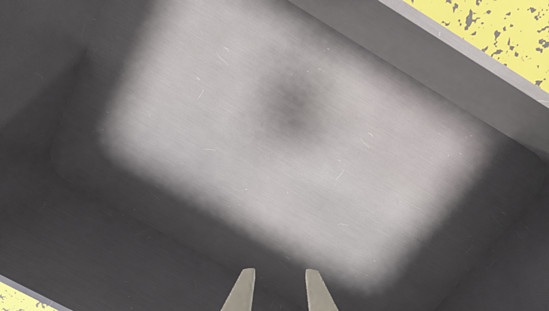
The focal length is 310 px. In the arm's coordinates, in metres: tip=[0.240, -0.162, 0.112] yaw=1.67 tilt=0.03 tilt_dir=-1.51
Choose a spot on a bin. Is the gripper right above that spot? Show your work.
Bin: pixel (266, 158)
Spot straight below the gripper: (286, 175)
Error right in the image ≈ -0.015 m
Error up in the image ≈ 0.013 m
Image right, in the arm's axes = (cos(yaw), sin(yaw)) = (cos(1.67), sin(1.67)) = (-0.099, 0.995)
Image up, in the arm's axes = (-sin(yaw), cos(yaw)) = (-0.995, -0.099)
Move = error right × image right + error up × image up = -0.015 × (-0.099, 0.995) + 0.013 × (-0.995, -0.099) = (-0.011, -0.016) m
New position = tip + move = (0.240, -0.162) + (-0.011, -0.016) = (0.229, -0.178) m
Distance to move = √((-0.011)² + (-0.016)²) = 0.019 m
Lined up (within 0.02 m)? 0.019 < 0.02, so yes
